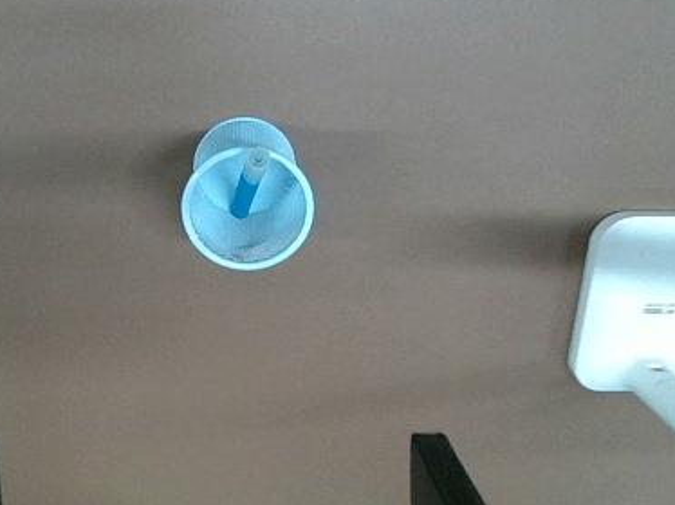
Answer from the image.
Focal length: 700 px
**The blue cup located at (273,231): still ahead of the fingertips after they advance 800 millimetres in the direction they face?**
Nope.

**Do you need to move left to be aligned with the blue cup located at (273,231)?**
Nope.

